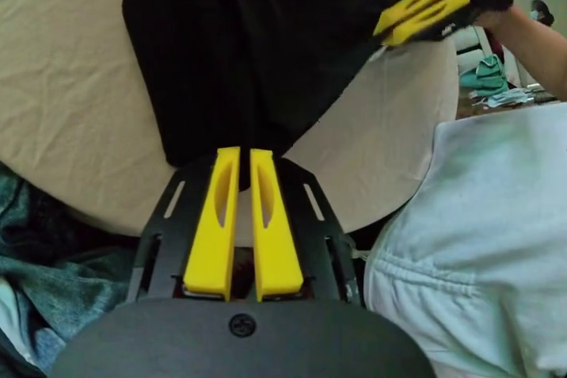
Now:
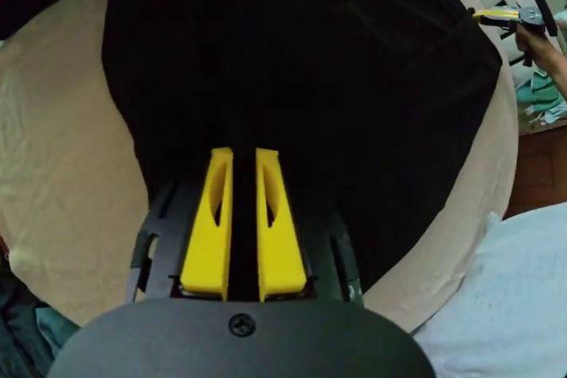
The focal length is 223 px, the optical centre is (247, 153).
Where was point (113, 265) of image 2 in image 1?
[65, 62]
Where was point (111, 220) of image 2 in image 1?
[79, 19]
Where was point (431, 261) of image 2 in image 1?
[383, 142]
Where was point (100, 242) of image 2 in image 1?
[60, 39]
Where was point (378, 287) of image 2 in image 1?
[336, 144]
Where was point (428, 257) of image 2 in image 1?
[381, 137]
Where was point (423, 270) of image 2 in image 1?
[377, 148]
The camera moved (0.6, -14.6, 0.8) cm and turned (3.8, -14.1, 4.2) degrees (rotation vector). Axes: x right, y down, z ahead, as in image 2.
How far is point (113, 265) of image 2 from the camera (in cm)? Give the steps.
Same point in image 1: (65, 62)
Lens distortion: too large to triangulate
Depth ≈ 15.6 cm
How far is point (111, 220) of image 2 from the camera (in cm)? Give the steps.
Same point in image 1: (79, 19)
Lens distortion: too large to triangulate
Depth ≈ 16.1 cm
